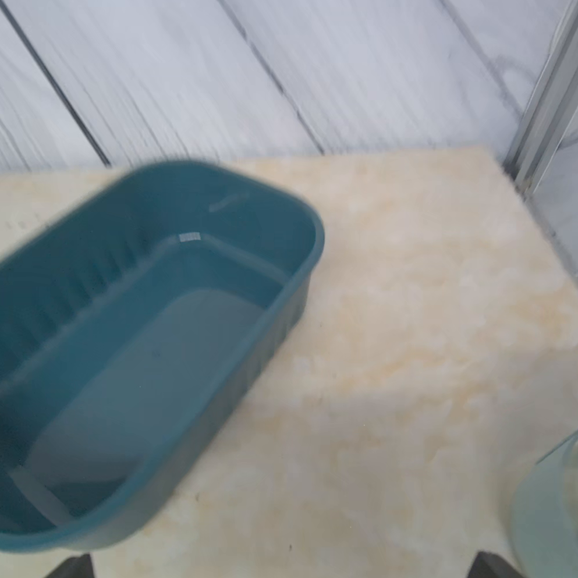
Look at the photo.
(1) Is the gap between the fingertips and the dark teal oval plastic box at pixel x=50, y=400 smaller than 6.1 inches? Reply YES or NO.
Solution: NO
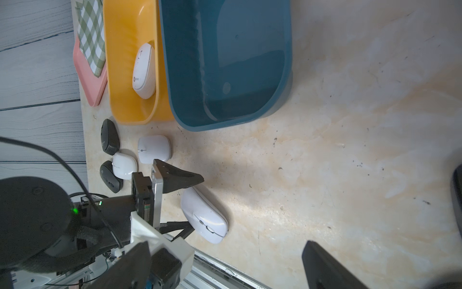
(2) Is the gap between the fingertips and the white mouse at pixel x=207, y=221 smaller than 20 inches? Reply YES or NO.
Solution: YES
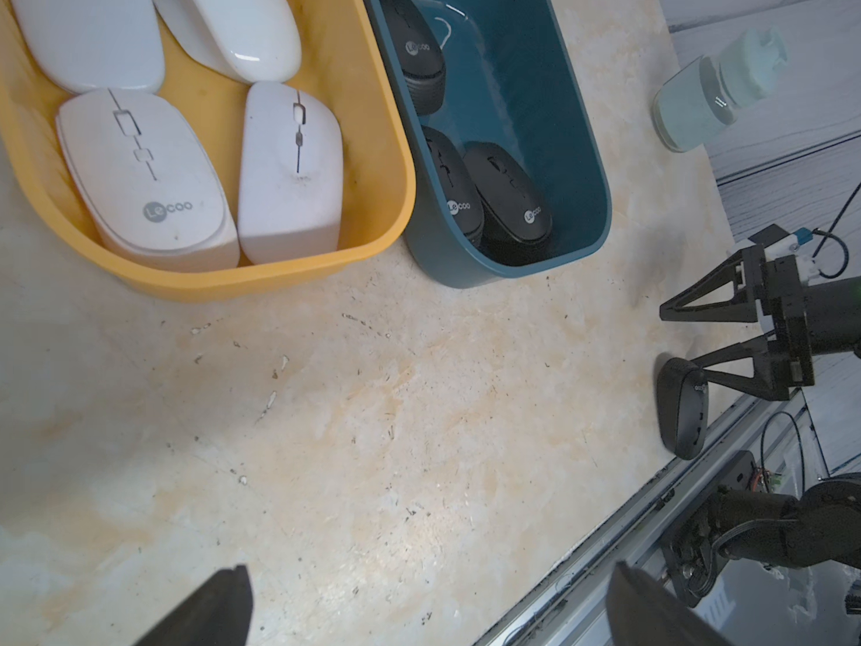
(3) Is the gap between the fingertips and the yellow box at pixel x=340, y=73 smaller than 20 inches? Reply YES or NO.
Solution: YES
